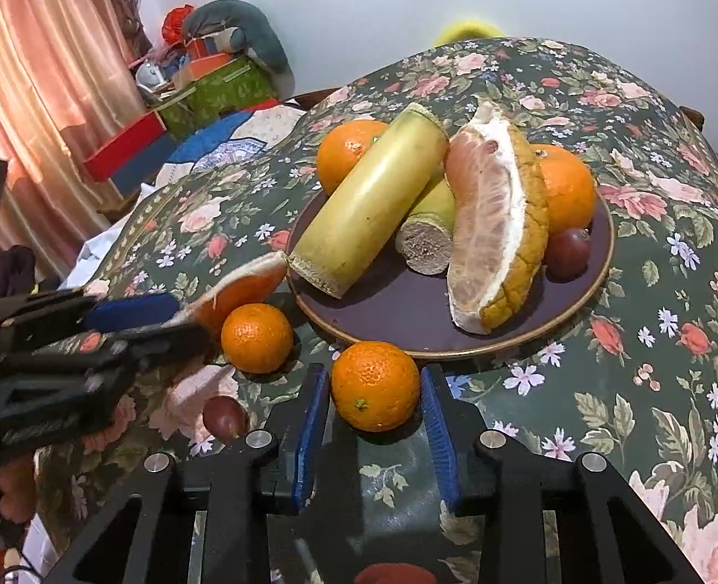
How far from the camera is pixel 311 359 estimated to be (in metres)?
0.166

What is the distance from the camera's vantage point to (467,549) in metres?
0.088

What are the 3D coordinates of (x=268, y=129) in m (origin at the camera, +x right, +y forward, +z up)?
(-0.257, 0.863, 0.455)

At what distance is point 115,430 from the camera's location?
0.148 meters

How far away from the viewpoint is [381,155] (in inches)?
6.50

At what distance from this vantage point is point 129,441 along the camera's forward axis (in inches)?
5.62

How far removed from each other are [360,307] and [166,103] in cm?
167.4

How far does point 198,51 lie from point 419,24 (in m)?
0.993

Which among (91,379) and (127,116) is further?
(127,116)

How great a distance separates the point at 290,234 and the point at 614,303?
0.632 feet

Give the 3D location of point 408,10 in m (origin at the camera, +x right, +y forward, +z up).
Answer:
(0.184, 1.002, 1.112)

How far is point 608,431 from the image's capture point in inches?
3.87

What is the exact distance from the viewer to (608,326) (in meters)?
0.127

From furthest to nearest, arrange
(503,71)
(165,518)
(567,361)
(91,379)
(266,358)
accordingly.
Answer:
(503,71) → (266,358) → (567,361) → (91,379) → (165,518)

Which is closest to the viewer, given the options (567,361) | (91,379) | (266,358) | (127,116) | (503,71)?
(91,379)

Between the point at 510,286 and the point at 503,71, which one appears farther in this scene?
the point at 503,71

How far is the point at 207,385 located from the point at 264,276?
68 mm

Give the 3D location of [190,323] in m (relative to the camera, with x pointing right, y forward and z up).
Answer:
(-0.080, 0.149, -0.015)

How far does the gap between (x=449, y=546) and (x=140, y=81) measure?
80.80 inches

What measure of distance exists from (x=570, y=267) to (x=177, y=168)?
3.259 feet

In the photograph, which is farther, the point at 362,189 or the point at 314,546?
the point at 362,189

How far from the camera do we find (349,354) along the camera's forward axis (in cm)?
11.8

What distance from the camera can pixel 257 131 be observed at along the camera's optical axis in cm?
87.1
